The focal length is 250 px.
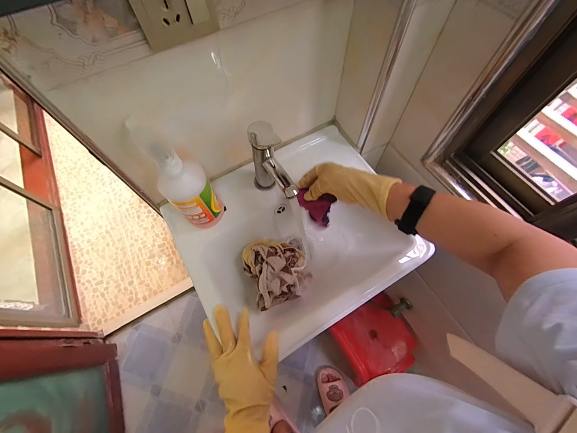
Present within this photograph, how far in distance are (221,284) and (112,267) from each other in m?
1.401

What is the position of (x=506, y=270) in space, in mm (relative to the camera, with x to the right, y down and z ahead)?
(256, 64, 295)

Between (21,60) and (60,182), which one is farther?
(60,182)

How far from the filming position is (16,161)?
1826 mm

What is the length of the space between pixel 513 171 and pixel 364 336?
2.611 ft

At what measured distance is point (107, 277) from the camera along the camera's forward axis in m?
1.479

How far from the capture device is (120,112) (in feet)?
1.077

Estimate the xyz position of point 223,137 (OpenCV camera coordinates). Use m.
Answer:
(-0.120, -0.145, 0.462)

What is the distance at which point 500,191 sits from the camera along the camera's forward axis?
50.6cm

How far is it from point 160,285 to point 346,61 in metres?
1.476

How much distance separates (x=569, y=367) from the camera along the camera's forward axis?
0.498 ft

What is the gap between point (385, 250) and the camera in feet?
1.717

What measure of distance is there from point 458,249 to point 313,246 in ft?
1.051

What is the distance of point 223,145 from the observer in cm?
47.6

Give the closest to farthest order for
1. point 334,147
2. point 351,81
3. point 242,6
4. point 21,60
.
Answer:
point 21,60 < point 242,6 < point 351,81 < point 334,147

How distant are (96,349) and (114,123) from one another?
1160 mm

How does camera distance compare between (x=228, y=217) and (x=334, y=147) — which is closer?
(x=228, y=217)

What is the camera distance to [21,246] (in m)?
1.595

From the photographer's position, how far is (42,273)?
4.855 ft

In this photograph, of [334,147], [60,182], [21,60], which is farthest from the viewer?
[60,182]

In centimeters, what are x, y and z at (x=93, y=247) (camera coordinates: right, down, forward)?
(-121.6, 19.1, 156.2)

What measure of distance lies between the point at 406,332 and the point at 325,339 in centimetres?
36.2

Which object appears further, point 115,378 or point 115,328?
point 115,328
